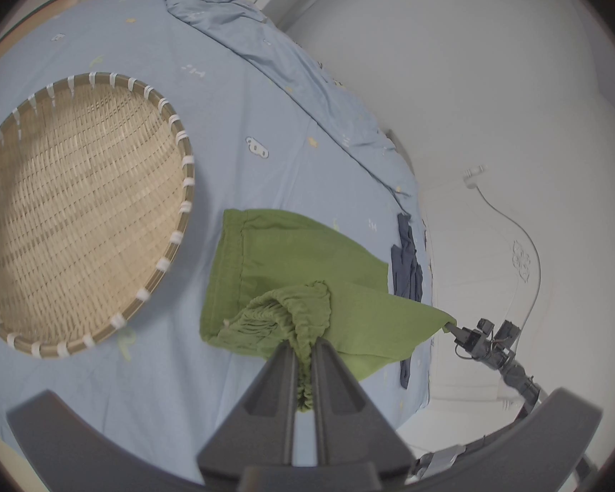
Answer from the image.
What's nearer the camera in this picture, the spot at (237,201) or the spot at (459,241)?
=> The spot at (237,201)
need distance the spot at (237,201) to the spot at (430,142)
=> Approximately 187.7cm
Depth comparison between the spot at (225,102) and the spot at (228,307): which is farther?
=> The spot at (225,102)
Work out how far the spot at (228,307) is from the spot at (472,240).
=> Approximately 126.7cm
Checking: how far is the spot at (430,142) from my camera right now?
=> Approximately 136.8cm
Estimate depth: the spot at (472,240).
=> Approximately 87.1cm
